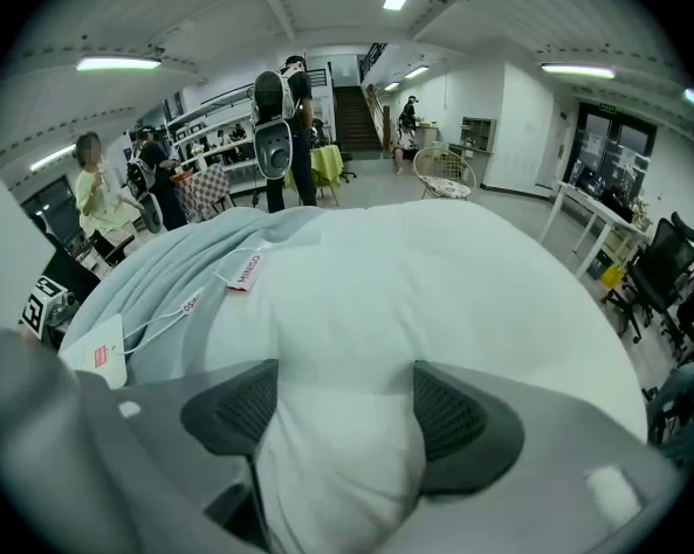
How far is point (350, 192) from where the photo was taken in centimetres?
251.6

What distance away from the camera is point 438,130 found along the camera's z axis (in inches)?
134.93

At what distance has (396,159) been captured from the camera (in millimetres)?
3072

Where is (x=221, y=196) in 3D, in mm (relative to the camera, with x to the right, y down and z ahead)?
(-1703, -1097, 1979)

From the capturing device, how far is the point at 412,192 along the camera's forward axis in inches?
96.21

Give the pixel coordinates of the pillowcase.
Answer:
[169,281]

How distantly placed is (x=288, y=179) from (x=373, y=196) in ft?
3.85

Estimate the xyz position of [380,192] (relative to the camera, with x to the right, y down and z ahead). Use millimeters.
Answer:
(512, -1268, 2475)

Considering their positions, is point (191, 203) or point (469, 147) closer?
point (191, 203)

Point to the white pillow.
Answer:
[438, 291]

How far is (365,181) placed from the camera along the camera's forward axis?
9.544ft

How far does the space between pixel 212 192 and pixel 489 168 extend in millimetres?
4469

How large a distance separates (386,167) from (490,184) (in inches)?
83.19

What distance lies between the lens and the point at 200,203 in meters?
1.64

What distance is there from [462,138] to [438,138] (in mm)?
1024

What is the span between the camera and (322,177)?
177.6 cm

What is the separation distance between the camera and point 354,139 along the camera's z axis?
462.8cm
